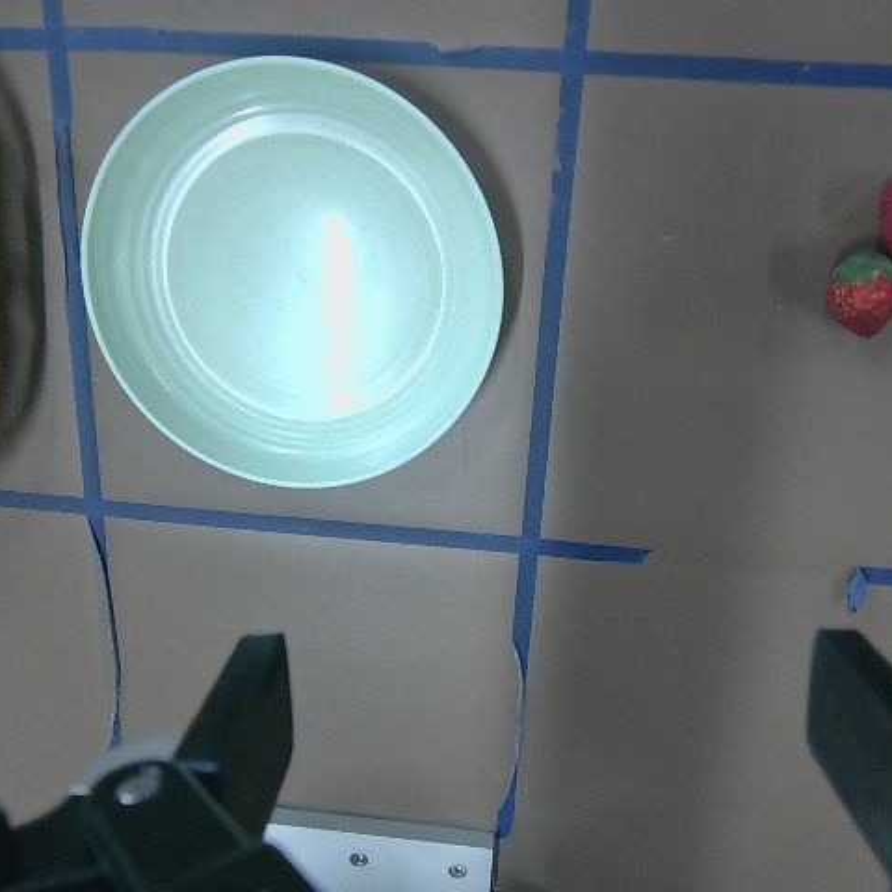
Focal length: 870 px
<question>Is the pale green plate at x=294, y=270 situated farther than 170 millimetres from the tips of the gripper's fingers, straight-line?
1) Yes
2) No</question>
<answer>1)</answer>
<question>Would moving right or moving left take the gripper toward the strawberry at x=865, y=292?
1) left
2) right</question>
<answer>2)</answer>
